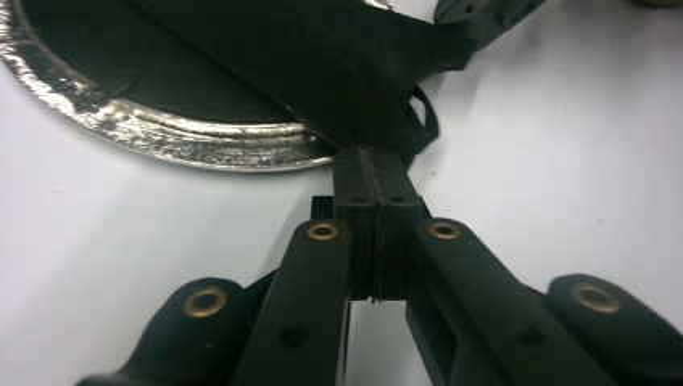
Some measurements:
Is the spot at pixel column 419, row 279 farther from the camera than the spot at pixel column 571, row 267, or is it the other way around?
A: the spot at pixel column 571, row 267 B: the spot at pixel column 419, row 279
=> A
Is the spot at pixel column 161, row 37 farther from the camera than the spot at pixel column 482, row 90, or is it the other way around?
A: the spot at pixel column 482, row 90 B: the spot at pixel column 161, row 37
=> A
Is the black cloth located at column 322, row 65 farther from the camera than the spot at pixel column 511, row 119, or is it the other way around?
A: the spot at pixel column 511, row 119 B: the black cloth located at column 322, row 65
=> A
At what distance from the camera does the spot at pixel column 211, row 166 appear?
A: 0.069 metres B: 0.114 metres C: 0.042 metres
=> B
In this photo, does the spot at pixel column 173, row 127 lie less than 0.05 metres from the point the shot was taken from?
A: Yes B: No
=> B
